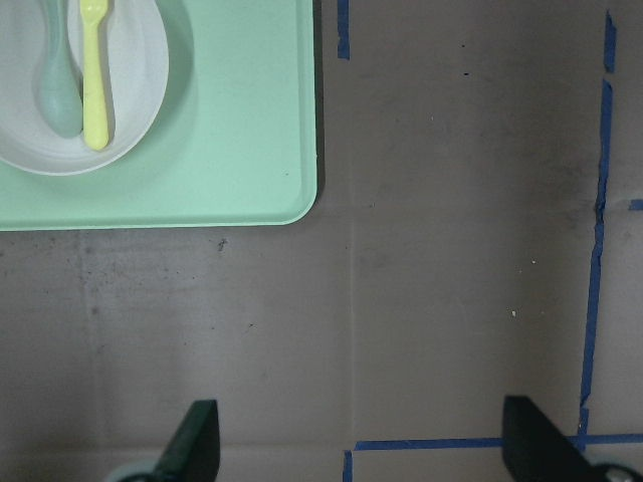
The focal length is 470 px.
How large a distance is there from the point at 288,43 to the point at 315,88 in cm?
4.4

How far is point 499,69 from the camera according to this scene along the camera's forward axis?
40.8cm

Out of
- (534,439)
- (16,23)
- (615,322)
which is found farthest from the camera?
(615,322)

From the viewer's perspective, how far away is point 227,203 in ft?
1.39

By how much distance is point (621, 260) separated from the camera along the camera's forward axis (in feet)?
1.43

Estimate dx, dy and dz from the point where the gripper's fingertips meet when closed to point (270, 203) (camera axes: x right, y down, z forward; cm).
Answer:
(-5.9, -9.3, 26.3)

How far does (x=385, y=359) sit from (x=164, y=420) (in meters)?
0.22

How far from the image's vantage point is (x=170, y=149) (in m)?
0.41

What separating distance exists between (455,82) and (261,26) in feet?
0.57

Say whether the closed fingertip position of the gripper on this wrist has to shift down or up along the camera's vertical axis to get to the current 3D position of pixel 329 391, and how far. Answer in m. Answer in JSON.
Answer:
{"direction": "down", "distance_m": 0.087}

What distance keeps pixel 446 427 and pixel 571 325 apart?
0.16 m

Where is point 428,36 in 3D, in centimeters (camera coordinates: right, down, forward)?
(9.2, -17.9, 40.4)

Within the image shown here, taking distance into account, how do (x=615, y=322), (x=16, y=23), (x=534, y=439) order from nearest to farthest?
(x=534, y=439) < (x=16, y=23) < (x=615, y=322)

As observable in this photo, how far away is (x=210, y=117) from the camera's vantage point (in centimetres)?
41.1

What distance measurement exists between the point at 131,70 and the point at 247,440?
362 mm

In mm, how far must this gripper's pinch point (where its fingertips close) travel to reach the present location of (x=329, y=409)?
316

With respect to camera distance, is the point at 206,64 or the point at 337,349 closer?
the point at 206,64

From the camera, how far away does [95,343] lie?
443 millimetres

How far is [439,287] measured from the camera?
439 mm

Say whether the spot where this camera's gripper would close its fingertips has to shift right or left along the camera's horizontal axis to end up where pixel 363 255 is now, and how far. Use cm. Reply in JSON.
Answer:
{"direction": "right", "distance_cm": 2.5}

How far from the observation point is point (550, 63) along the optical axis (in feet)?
1.34

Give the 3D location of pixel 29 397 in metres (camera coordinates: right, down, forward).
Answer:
(-0.285, 0.150, 0.451)

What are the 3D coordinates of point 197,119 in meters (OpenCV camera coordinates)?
(-0.111, -0.108, 0.411)

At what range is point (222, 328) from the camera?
0.44 m

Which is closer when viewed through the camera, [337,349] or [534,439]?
[534,439]

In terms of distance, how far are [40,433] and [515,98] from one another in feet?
1.81
